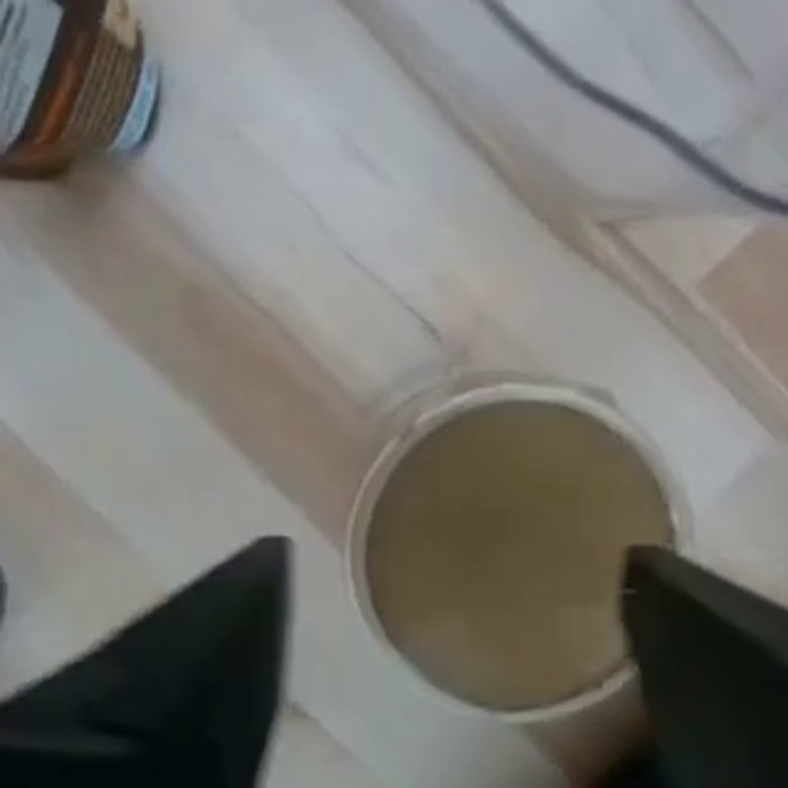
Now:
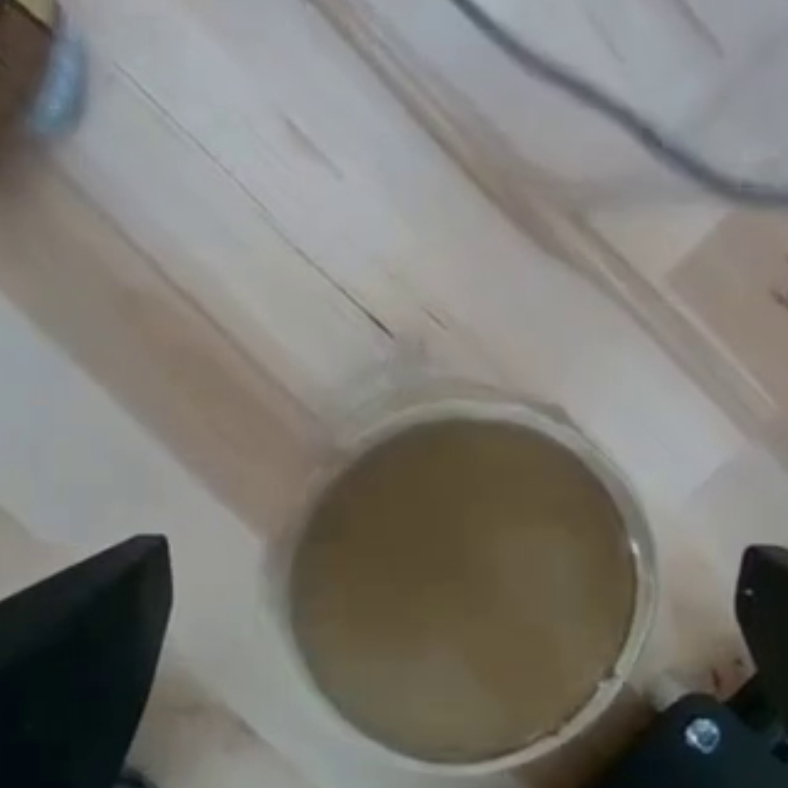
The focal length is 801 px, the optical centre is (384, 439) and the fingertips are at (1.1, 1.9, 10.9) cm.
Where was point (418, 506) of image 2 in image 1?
[483, 480]
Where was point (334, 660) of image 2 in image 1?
[406, 623]
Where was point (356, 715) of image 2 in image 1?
[425, 666]
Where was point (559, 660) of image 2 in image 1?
[597, 627]
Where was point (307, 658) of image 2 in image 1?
[382, 621]
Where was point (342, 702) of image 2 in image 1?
[413, 657]
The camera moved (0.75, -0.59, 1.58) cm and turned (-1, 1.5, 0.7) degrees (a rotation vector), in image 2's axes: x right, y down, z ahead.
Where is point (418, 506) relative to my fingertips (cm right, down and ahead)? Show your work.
Same point in image 1: (483, 480)
Lens distortion: small
Corrected for the turn = (483, 480) rotated by (1, -1.5, -0.7) degrees = (462, 465)
Disparity in x = 462 - 418 = 44 px
Pixels from centre = 462 - 384 = 78 px
Depth = (focal length · move right - pixels from centre · move ahead) / disparity = (801 · 0.75 - 78 · 1.58) / 44 = (600.75 - 123.24) / 44 = 477.51 / 44 = 10.9 cm
Right of the camera = (x - centre x) · depth / focal length = (418 - 384) · 10.9 / 801 = 0.5 cm
Down from the camera = (y - centre y) · depth / focal length = (506 - 439) · 10.9 / 801 = 0.9 cm
Offset = (right, down, depth) - fingertips = (0.5, 0.9, 10.9) - (1.1, 1.9, 10.9) = (-0.6, -1.0, 0.0) cm
Between the fingers? yes
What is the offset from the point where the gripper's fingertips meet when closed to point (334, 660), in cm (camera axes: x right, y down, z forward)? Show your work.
Same point in image 1: (406, 623)
Lens distortion: small
Corrected for the turn = (406, 623) rotated by (1, -1.5, -0.7) degrees = (387, 608)
Disparity in x = 387 - 334 = 53 px
Pixels from centre = 387 - 384 = 3 px
Depth = (focal length · move right - pixels from centre · move ahead) / disparity = (801 · 0.75 - 3 · 1.58) / 53 = (600.75 - 4.74) / 53 = 596.01 / 53 = 11.2 cm
Right of the camera = (x - centre x) · depth / focal length = (334 - 384) · 11.2 / 801 = -0.7 cm
Down from the camera = (y - centre y) · depth / focal length = (660 - 439) · 11.2 / 801 = 3.1 cm
Offset = (right, down, depth) - fingertips = (-0.7, 3.1, 11.2) - (1.1, 1.9, 10.9) = (-1.8, 1.2, 0.3) cm
Between the fingers? maybe
